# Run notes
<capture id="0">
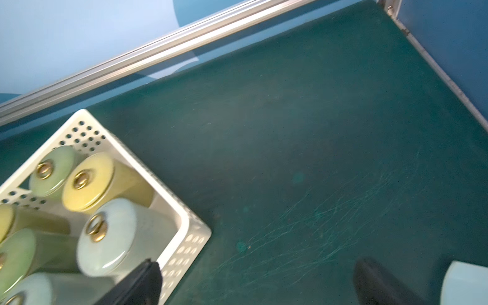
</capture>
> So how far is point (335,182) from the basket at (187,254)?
215 mm
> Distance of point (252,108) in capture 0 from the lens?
386 mm
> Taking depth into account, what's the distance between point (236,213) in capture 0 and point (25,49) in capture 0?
529 mm
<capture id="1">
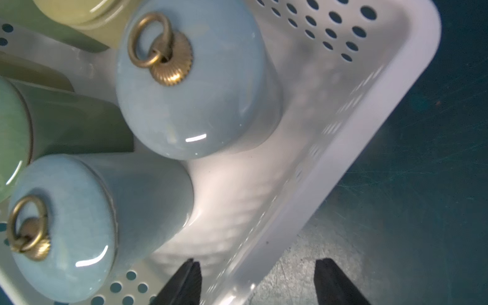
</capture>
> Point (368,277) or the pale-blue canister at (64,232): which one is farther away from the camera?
Point (368,277)
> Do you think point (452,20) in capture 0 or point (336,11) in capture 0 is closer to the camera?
Point (452,20) in capture 0
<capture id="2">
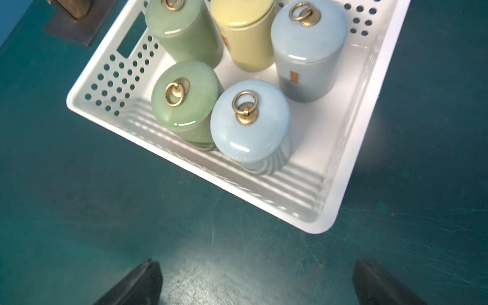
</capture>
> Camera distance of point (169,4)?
263 mm
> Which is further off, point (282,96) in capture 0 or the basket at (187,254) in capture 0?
Point (282,96) in capture 0
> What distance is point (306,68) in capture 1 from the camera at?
166 mm
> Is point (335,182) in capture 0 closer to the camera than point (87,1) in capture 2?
Yes
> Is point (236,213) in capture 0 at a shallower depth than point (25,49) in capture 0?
Yes
